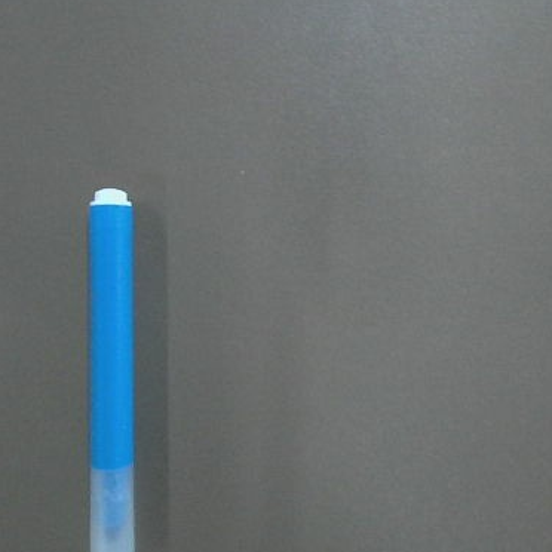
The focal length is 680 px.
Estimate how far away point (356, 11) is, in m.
0.264
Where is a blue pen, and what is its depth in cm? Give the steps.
Position in the image: (110, 209)
Endpoints: (90, 375), (132, 375)
Span in pixels = 132 - 90 = 42 px
Physical span ≈ 1.5 cm
Depth = focal length × physical span / span in pixels = 680 × 1.5 / 42 = 24.3 cm
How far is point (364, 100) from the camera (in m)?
0.261
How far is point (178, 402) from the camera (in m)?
0.253
